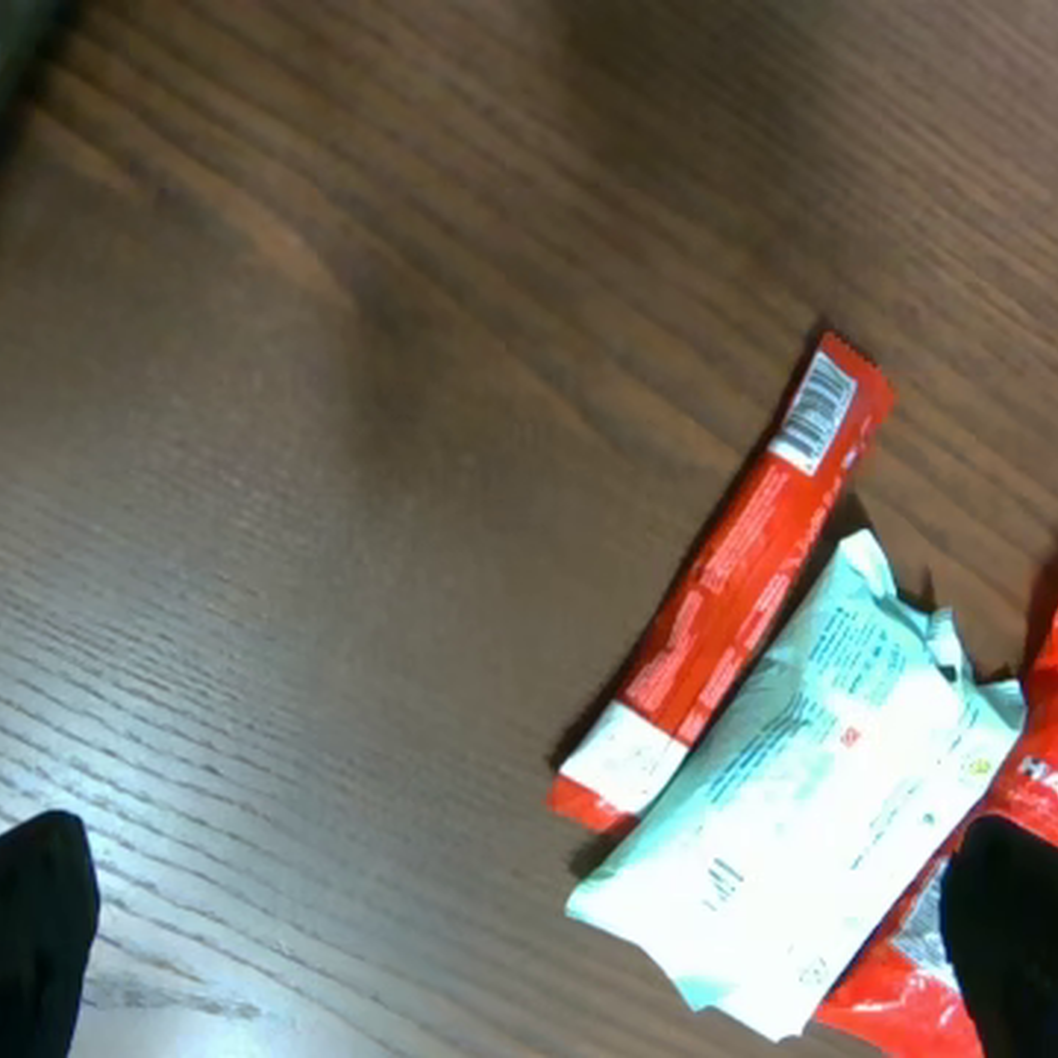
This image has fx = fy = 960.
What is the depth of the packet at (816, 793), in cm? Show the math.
True size ~ 13.1 cm
Opposite edges: (674, 979), (950, 620)
Size in pixels = sqrt((950 - 674)**2 + (979 - 620)**2) = 453 px
Distance from the camera = focal length * true size / size in pixels = 960 * 13.1 / 453 = 27.8 cm
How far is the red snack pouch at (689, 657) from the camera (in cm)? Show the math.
True size ~ 15.6 cm
Opposite edges: (587, 826), (869, 361)
Size in pixels = sqrt((869 - 587)**2 + (826 - 361)**2) = 544 px
Distance from the camera = focal length * true size / size in pixels = 960 * 15.6 / 544 = 27.5 cm
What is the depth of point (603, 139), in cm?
26.5
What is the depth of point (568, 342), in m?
0.27
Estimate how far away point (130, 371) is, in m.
0.24
